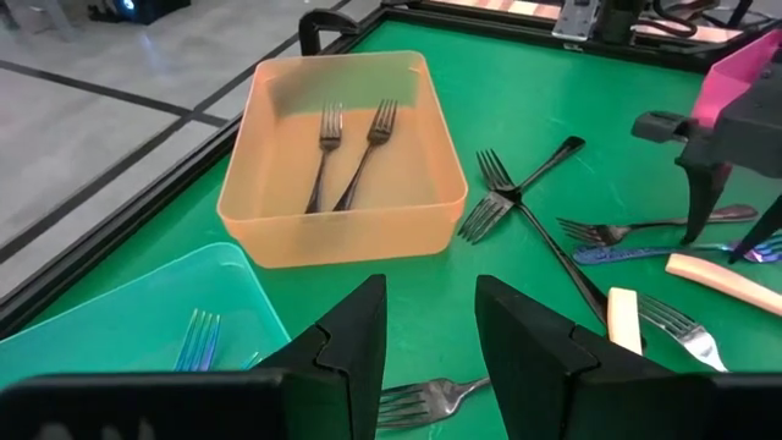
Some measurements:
Would a camera move just long enough to touch the cream handle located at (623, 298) be too short to touch the dark grey fork located at (381, 128)?
Answer: yes
If the photo were flipped upside down, which of the blue fork located at (197, 353) or the dark grey fork located at (381, 128) would end up nearer the top edge?
Answer: the blue fork
If the image were rotated 90 degrees counterclockwise, would the blue fork located at (197, 353) be above or below the dark grey fork located at (381, 128)?
Answer: below
Once the picture is rotated 180 degrees, which would have the larger top-origin y pixel value, the cream handle or the dark grey fork located at (381, 128)?
Answer: the dark grey fork
Consider two claims. First: the cream handle is farther from the lens than the dark grey fork located at (381, 128). Second: the dark grey fork located at (381, 128) is farther from the lens than the cream handle. Which one is wrong, the second claim or the first claim?
Answer: the first claim
If a caption for this image read 'the cream handle is on the right, the dark grey fork located at (381, 128) is on the left', would the caption contain an error?
Answer: no
